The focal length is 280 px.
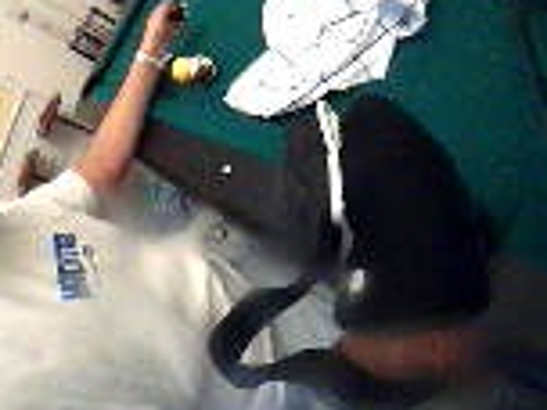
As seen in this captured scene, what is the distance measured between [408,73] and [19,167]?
111.25 inches

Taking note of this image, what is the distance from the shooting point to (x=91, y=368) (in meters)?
0.25

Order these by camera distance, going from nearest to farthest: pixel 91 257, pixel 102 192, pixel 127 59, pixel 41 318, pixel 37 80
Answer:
pixel 41 318, pixel 91 257, pixel 102 192, pixel 127 59, pixel 37 80

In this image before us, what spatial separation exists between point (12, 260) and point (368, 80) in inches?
22.39

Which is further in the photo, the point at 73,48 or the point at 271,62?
the point at 73,48

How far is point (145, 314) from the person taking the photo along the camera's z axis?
36.1 cm

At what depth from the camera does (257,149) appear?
1.473ft

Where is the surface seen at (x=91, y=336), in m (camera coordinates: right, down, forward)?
(-0.201, 0.172, 0.279)

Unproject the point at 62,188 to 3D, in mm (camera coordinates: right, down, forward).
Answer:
(-427, -15, 469)

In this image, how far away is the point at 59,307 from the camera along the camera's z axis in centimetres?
27.4

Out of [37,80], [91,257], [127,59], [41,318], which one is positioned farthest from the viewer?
[37,80]

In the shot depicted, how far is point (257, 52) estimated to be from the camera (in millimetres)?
491

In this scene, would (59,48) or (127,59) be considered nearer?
(127,59)

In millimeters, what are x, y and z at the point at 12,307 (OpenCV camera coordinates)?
(-293, 147, 236)

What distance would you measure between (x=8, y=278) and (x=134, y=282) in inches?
7.24

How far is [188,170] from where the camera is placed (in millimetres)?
488

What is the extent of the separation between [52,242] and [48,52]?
111.20 inches

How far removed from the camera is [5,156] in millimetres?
1674

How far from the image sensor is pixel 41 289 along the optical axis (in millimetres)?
277

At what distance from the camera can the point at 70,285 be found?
0.31 metres

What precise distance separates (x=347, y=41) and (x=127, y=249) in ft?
1.56

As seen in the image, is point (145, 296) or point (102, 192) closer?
point (145, 296)

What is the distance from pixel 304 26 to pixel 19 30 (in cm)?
296.6
